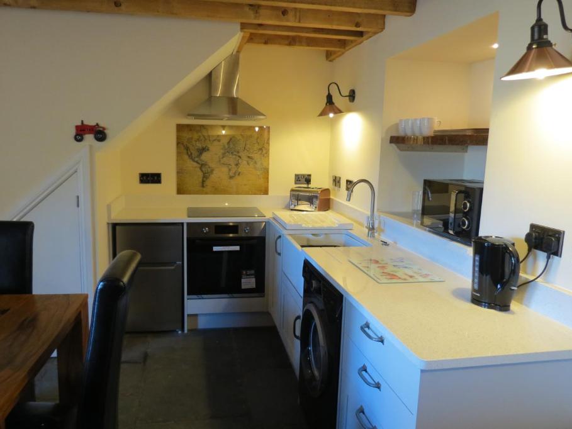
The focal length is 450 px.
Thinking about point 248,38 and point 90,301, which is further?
point 248,38

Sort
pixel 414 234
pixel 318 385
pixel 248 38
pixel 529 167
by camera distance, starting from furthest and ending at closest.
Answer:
pixel 248 38 → pixel 414 234 → pixel 318 385 → pixel 529 167

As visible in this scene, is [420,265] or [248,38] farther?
[248,38]

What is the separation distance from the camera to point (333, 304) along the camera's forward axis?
1.91m

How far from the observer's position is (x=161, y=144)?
3.69m

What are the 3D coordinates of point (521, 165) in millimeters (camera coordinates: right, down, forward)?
(911, -191, 1757)

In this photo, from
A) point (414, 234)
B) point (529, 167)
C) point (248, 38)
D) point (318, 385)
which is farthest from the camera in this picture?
point (248, 38)

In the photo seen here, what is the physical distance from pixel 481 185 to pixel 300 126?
211cm

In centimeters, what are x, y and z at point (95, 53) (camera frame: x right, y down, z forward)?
(-118, -99, 272)

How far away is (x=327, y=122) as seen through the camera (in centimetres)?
399

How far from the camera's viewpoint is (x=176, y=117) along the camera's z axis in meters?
3.69

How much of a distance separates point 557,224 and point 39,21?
2888mm

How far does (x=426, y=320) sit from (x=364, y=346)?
287mm

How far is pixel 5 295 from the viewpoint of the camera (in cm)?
189

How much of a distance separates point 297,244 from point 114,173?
1.62 metres

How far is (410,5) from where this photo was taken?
2.51 m

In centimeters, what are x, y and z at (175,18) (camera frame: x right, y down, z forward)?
(-69, -122, 276)

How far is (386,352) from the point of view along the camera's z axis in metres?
1.51

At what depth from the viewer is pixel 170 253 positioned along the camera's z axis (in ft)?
10.7

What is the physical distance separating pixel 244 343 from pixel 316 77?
229 centimetres

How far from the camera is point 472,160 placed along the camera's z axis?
2.88 m

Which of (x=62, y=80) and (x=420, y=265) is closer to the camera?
(x=420, y=265)

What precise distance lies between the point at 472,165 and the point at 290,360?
67.3 inches
